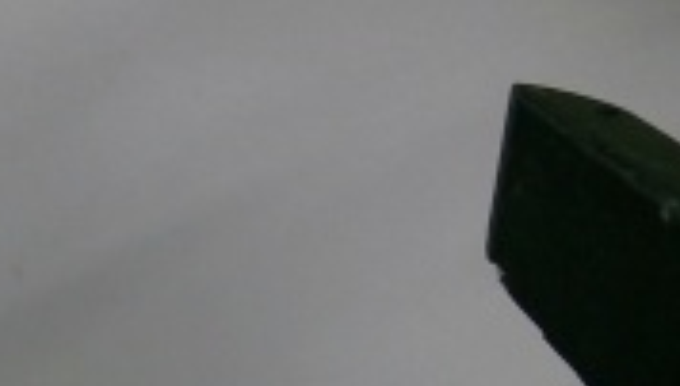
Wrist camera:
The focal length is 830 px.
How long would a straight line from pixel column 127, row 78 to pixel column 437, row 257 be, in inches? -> 3.5
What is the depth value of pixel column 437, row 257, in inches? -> 8.6
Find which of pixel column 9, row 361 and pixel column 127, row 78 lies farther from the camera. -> pixel column 127, row 78
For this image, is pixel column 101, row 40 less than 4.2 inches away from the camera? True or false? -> false
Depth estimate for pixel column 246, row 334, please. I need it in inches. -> 7.6
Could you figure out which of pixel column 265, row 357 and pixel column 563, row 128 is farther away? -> pixel column 265, row 357
